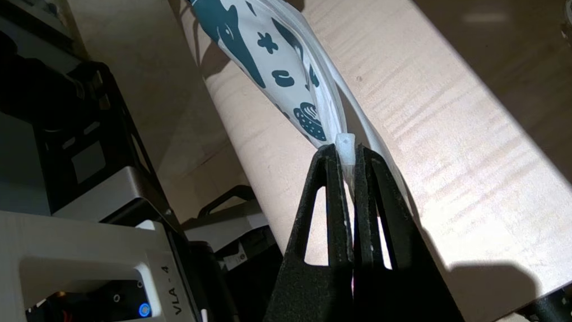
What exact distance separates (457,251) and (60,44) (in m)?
1.946

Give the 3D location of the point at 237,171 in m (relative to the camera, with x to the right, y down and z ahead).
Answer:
(-0.172, 0.036, 1.317)

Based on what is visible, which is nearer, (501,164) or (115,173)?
(501,164)

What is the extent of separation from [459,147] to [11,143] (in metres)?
1.203

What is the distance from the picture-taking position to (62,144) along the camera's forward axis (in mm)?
591

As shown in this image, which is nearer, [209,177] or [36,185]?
[36,185]

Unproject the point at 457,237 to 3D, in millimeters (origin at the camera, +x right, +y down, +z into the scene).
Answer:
(118, 52, 239)

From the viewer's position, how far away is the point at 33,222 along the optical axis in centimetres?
32.6

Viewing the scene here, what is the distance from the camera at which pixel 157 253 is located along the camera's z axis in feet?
1.483

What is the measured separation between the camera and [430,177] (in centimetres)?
25.9

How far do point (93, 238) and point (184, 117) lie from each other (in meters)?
1.171

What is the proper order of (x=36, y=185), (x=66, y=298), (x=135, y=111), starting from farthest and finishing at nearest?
(x=135, y=111) → (x=36, y=185) → (x=66, y=298)

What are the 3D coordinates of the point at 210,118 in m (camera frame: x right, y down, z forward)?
(-0.289, -0.166, 1.441)

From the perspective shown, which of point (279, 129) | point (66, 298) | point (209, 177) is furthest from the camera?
point (209, 177)

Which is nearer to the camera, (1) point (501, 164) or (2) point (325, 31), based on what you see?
(1) point (501, 164)

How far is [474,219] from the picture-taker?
0.238 m

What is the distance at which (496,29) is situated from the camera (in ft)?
0.885

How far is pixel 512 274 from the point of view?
219 millimetres

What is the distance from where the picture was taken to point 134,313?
0.477 metres

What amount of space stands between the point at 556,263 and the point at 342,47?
23.3cm

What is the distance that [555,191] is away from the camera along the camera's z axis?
0.728 feet

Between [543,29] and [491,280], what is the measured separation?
188mm

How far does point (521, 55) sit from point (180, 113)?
1399 mm
